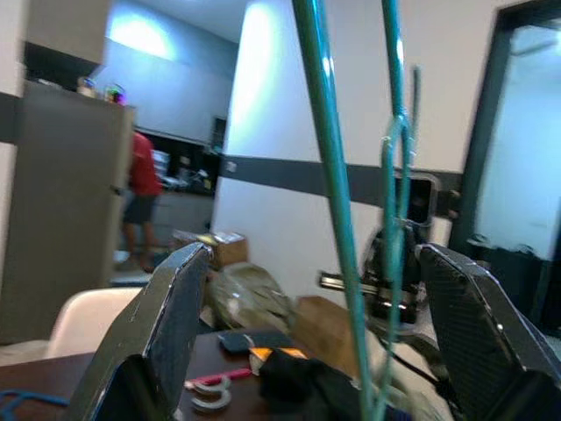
[request] Depth to point (445, 355), please. (in centimeters) Digits only.
[reply] 9.2
[request] Can you tell how far point (544, 352) is from the camera, in centimeters? Digits only.
[reply] 6.7
[request] What distance separates point (479, 332) from the camera, in centimeters? Digits only.
[reply] 7.7
[request] Camera distance of point (163, 407), in centimeters? Digits only.
[reply] 7.3
